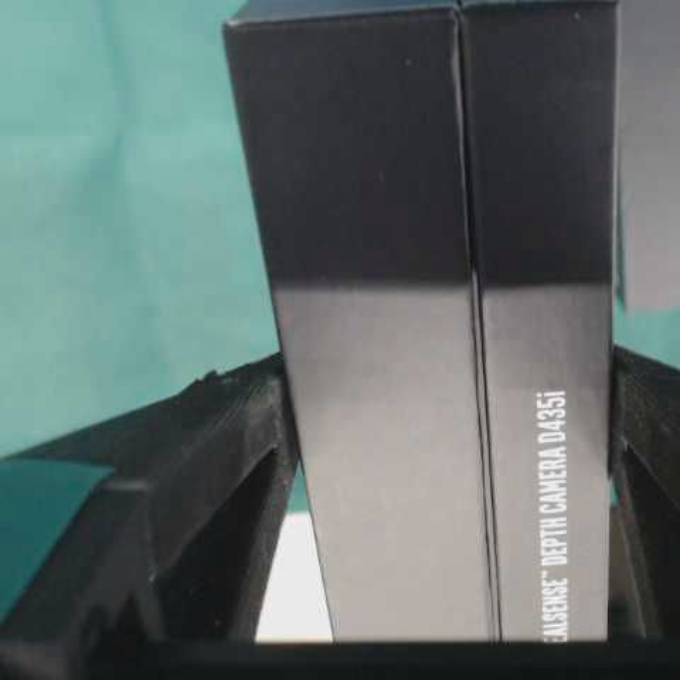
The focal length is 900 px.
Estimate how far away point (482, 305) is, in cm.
13.9
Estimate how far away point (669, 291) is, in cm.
36.9
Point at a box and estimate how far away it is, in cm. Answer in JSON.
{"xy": [540, 60], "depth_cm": 12.1}
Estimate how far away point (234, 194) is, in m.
0.411
